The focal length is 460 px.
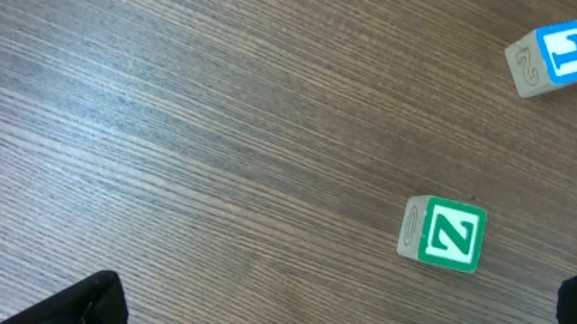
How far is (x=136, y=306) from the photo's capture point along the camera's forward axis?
0.224 metres

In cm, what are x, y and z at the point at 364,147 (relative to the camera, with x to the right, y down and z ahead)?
(4.0, -0.8, 23.8)

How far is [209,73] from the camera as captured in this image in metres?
0.238

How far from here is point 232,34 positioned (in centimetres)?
24.2

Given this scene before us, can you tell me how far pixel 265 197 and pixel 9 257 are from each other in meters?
0.115

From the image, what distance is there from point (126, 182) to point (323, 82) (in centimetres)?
10.8

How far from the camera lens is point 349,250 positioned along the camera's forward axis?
23.2 centimetres

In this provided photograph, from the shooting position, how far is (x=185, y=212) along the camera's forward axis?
230 mm

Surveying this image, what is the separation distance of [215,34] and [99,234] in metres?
0.111

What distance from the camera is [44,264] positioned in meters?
0.224

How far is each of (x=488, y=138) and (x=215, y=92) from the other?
0.150 meters

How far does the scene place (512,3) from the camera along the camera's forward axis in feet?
0.832

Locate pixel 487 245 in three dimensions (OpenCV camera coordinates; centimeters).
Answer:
(10.6, 4.5, 23.6)

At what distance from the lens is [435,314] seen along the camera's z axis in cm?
23.0

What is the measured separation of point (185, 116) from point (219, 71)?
29mm

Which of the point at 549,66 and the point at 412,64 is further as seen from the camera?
the point at 412,64

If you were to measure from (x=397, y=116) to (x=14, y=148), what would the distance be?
0.185 metres

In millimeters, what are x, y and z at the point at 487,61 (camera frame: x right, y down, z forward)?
(114, -58, 248)

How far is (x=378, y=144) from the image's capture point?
9.41 inches
